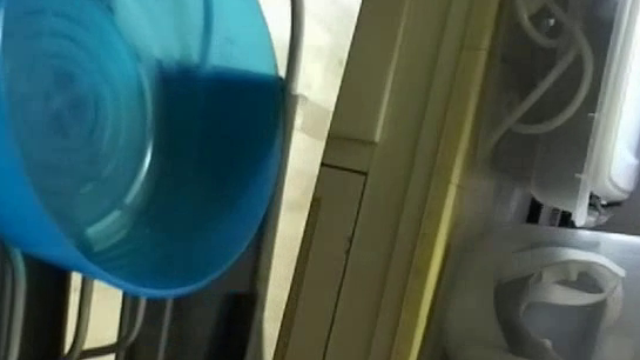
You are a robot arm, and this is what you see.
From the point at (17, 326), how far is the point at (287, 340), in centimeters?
72.1
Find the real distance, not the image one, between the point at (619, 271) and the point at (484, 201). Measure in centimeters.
15.9
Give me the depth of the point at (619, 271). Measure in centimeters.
89.5
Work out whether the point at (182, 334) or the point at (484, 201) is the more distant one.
point at (484, 201)
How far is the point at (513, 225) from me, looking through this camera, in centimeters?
93.6
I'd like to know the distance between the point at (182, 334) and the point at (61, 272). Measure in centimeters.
5.2
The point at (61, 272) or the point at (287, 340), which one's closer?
point at (61, 272)
